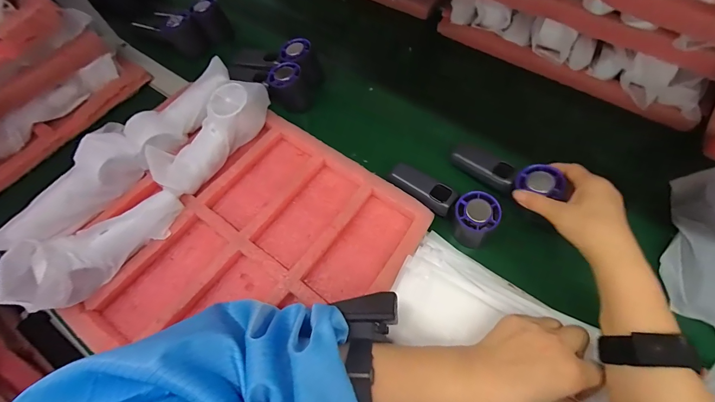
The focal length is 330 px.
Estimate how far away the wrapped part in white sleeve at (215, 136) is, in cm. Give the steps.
Edge pixels: (156, 182), (266, 90)
Real size ≈ 19.7 cm
Apparent size = √((266 - 156)² + (182 - 90)²) = 143 px
Depth = focal length · real size / apparent size = 330 · 19.7 / 143 = 45.5 cm
